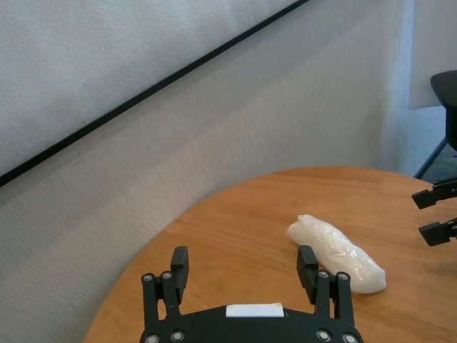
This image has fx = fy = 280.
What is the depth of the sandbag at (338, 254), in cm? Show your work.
Physical size ≈ 13.2 cm
Edge pixels: (297, 220), (381, 290)
Apparent size = sqrt((381 - 297)^2 + (290 - 220)^2) = 109 px
Distance = focal length * physical size / apparent size = 280 * 13.2 / 109 = 33.9 cm
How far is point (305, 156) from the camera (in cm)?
78.8
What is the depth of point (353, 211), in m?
0.42
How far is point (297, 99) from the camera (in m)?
0.71
